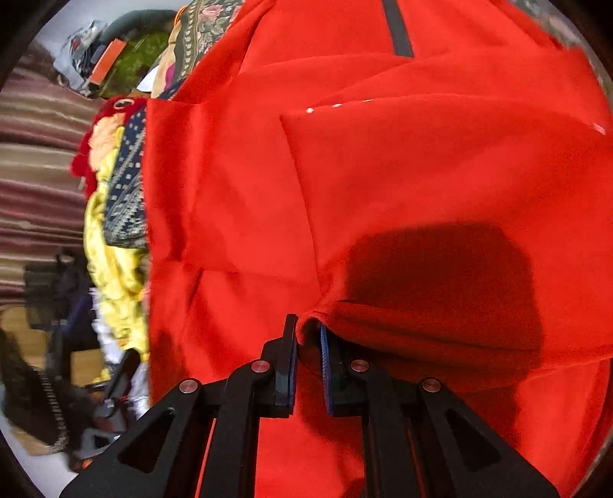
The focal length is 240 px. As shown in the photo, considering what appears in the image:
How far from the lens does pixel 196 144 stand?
0.198 m

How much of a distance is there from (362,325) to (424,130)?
9.0cm

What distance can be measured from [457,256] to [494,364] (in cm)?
5.9

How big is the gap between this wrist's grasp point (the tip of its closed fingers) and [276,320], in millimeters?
33

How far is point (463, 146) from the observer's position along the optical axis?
79 millimetres

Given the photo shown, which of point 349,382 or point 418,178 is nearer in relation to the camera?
point 349,382

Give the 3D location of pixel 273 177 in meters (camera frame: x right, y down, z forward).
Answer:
(-0.023, -0.053, 0.146)

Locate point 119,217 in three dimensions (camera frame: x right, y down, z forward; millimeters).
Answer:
(-289, -62, 269)

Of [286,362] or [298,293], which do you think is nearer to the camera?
[286,362]

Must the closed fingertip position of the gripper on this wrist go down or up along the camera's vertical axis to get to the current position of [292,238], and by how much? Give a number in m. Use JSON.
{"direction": "up", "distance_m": 0.049}

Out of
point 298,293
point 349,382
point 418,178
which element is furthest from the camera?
point 298,293

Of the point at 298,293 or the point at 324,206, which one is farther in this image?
the point at 298,293

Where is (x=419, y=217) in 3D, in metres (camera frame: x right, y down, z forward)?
(0.048, -0.018, 0.092)

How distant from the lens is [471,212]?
0.270ft

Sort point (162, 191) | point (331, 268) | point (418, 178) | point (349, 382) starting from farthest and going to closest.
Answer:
point (162, 191)
point (331, 268)
point (418, 178)
point (349, 382)

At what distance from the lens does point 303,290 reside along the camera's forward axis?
0.142 meters

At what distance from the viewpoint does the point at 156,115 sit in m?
0.188

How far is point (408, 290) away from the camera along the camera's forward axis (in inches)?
3.71

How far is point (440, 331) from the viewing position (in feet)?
0.279

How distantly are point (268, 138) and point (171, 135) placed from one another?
0.479 feet

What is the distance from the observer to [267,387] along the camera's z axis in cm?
7.0

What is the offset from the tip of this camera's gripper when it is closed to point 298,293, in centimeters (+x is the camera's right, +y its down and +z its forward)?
(-0.7, -1.5, 1.4)

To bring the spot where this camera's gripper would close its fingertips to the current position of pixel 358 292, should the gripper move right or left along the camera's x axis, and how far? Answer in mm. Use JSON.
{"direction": "right", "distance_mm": 21}

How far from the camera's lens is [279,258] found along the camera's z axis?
0.150 metres

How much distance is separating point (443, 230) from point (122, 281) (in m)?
0.483

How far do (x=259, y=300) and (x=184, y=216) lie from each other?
5.19 inches

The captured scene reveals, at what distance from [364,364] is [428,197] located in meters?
0.073
